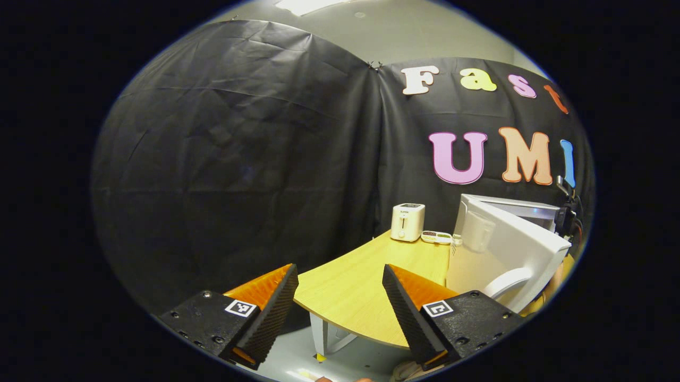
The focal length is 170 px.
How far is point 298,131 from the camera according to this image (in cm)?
55.6

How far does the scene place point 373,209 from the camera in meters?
0.93

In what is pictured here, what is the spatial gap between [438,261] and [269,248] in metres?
0.56

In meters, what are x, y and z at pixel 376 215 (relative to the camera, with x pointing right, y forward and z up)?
(0.218, 0.958, -0.144)

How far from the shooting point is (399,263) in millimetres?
454

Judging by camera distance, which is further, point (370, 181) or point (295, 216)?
point (370, 181)

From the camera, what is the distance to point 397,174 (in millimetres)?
903

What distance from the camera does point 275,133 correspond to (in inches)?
19.43

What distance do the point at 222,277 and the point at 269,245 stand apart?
0.689 feet

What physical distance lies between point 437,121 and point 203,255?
1.18 m

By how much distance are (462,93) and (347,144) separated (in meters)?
0.75

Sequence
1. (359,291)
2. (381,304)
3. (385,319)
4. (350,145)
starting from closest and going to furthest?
1. (385,319)
2. (381,304)
3. (359,291)
4. (350,145)

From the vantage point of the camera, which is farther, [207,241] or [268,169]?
[268,169]

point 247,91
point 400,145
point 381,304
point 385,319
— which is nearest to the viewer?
point 385,319

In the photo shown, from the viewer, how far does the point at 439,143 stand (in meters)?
0.72

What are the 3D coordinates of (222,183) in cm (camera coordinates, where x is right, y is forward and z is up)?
(-32.2, 39.0, 3.3)

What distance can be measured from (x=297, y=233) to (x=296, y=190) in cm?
17.3

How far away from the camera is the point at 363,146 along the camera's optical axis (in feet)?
2.74

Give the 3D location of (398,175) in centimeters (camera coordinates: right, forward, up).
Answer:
(33.1, 89.9, 11.4)

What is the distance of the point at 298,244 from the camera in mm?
578

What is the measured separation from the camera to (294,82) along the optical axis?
510 mm

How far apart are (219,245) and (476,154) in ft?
3.55

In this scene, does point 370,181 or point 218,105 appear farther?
point 370,181
